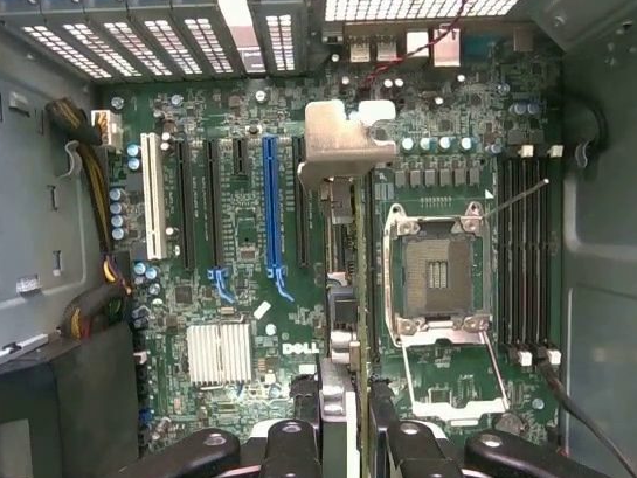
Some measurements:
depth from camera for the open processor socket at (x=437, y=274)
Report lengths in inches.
I'd estimate 12.9 inches.
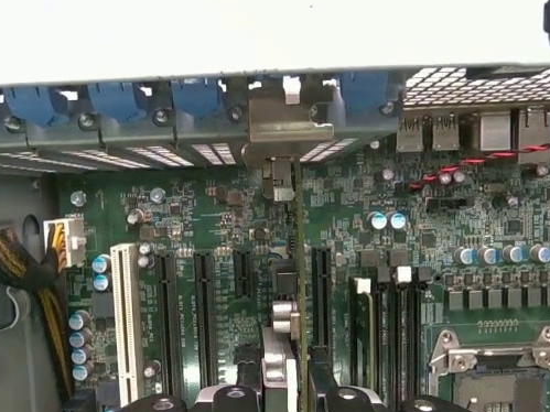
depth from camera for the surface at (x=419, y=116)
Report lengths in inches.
I'd estimate 8.3 inches.
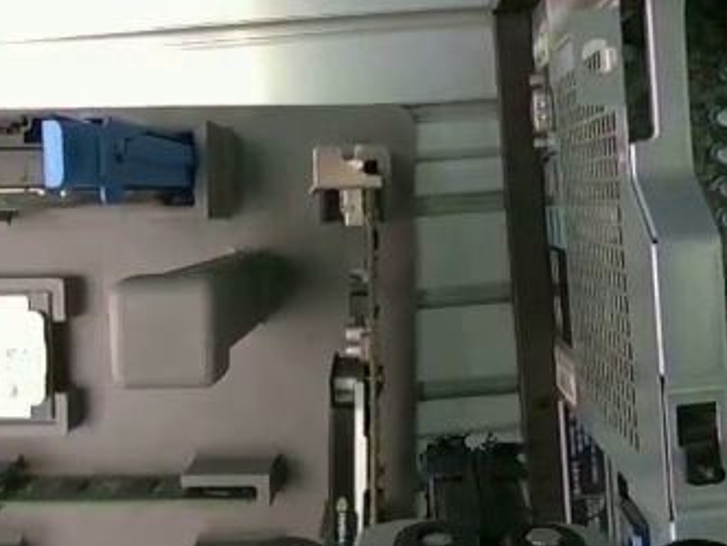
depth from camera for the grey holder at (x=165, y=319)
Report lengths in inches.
I'd estimate 9.1 inches.
